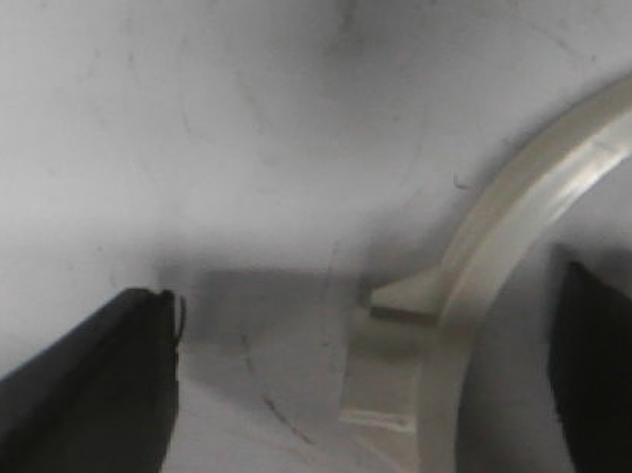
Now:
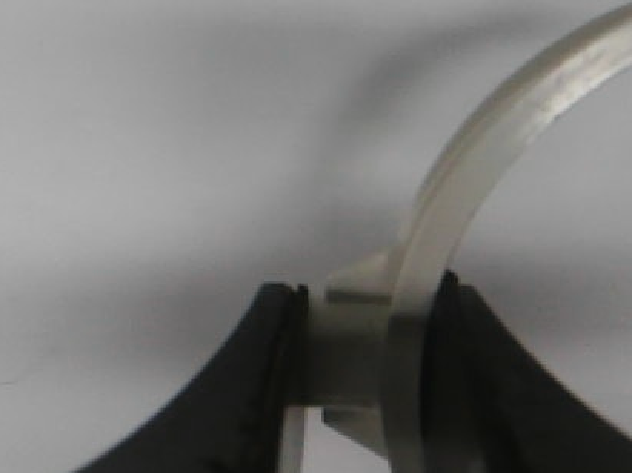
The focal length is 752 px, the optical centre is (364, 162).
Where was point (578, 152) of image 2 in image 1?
out of view
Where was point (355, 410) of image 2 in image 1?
moved
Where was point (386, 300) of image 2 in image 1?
moved
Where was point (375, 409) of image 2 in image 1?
moved
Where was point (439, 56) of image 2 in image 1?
out of view
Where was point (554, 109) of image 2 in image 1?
moved
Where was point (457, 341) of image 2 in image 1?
on the gripper
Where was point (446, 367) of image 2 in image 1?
on the gripper
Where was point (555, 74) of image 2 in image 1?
moved
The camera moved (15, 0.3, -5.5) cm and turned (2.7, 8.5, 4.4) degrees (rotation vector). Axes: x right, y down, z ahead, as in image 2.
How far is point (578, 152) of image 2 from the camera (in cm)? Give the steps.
Same point in image 1: out of view, so can't triangulate
Estimated depth ≈ 21.0 cm
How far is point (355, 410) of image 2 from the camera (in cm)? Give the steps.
Same point in image 1: it moved, so can't triangulate
Estimated depth ≈ 12.4 cm
